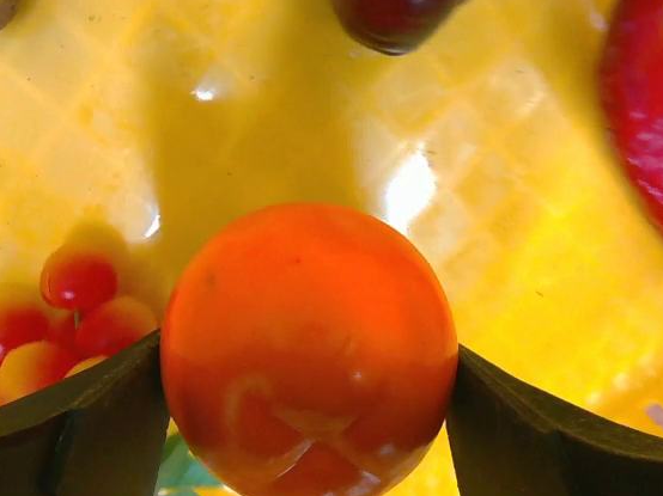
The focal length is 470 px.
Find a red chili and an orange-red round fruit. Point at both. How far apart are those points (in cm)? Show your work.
Red chili: pixel (651, 115), depth: about 14.4 cm
Orange-red round fruit: pixel (306, 354), depth: about 10.2 cm
Difference across the image: about 12.7 cm
Depth difference = 14.4 - 10.2 = 4.2 cm
Total distance = sqrt(difference across the image^2 + depth difference^2) = sqrt(12.7^2 + 4.2^2) = 13.4 cm
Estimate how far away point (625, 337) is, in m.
0.211
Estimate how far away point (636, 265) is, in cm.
19.4
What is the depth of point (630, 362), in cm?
21.8
